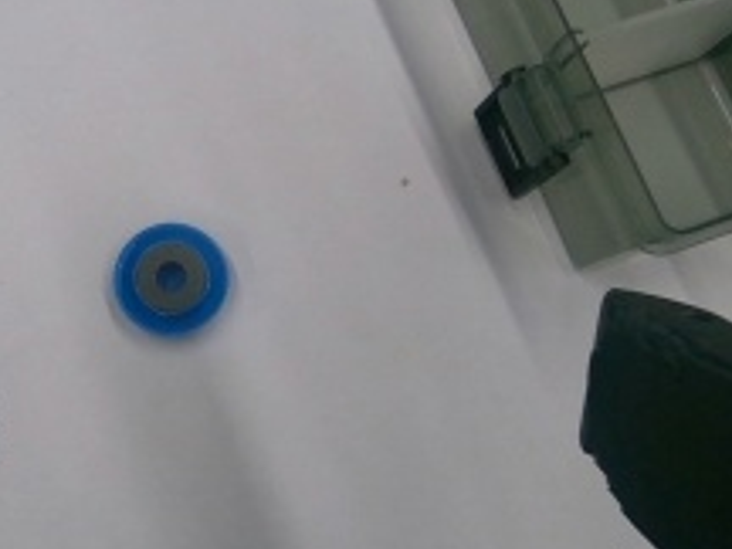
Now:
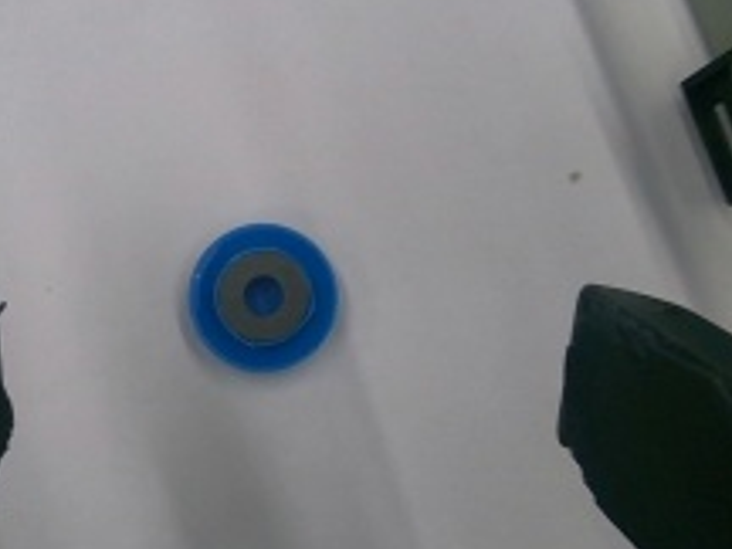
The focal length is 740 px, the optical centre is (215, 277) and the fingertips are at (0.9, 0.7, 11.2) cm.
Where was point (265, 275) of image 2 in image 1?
[172, 262]
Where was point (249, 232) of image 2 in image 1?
[159, 229]
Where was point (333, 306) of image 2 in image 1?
[226, 284]
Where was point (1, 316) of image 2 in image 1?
out of view
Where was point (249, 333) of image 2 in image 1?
[161, 305]
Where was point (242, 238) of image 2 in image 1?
[153, 234]
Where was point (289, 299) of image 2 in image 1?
[191, 279]
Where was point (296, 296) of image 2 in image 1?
[196, 277]
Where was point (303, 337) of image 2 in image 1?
[203, 307]
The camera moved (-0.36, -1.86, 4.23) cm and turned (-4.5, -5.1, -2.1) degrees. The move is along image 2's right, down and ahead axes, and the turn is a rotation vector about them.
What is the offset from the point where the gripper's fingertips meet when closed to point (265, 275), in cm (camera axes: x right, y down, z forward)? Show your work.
Same point in image 1: (172, 262)
Lens distortion: small
With the camera's turn undone = (172, 262) rotated by (4.5, 5.1, 2.1) degrees = (240, 203)
Disparity in y = 203 − 275 = -72 px
Pixels from centre = 203 − 277 = -74 px
Depth = (focal length × move down − pixels from centre × move ahead) / disparity = (740 × (-1.86) − (-74) × 4.23) / (-72) = (-1376.4 − (-313.02)) / (-72) = -1063.38 / (-72) = 14.8 cm
Right of the camera = (x − centre x) × depth / focal length = (265 − 215) × 14.8 / 740 = 1.0 cm
Down from the camera = (y − centre y) × depth / focal length = (275 − 277) × 14.8 / 740 = 0.0 cm
From the fingertips = (right, down, depth) − fingertips = (1.0, 0.0, 14.8) − (0.9, 0.7, 11.2) = (0.1, -0.7, 3.6) cm
Is that point where the fingertips would close? no
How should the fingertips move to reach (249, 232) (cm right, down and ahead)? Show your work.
Same point in image 1: (159, 229)
Lens distortion: small
With the camera's turn undone = (159, 229) rotated by (4.5, 5.1, 2.1) degrees = (228, 170)
Disparity in y = 170 − 232 = -62 px
Pixels from centre = 170 − 277 = -107 px
Depth = (focal length × move down − pixels from centre × move ahead) / disparity = (740 × (-1.86) − (-107) × 4.23) / (-62) = (-1376.4 − (-452.61)) / (-62) = -923.79 / (-62) = 14.9 cm
Right of the camera = (x − centre x) × depth / focal length = (249 − 215) × 14.9 / 740 = 0.7 cm
Down from the camera = (y − centre y) × depth / focal length = (232 − 277) × 14.9 / 740 = -0.9 cm
From the fingertips = (right, down, depth) − fingertips = (0.7, -0.9, 14.9) − (0.9, 0.7, 11.2) = (-0.2, -1.6, 3.7) cm
Is that point where the fingertips would close? no
